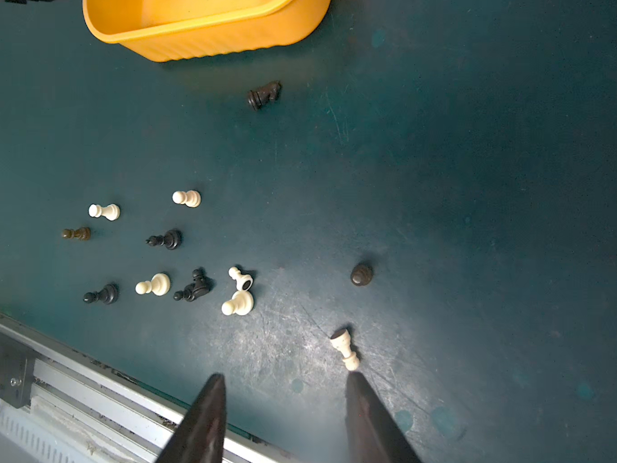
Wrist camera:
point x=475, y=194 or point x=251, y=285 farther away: Point x=251, y=285
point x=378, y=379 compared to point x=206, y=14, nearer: Point x=378, y=379
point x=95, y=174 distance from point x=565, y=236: 458 millimetres
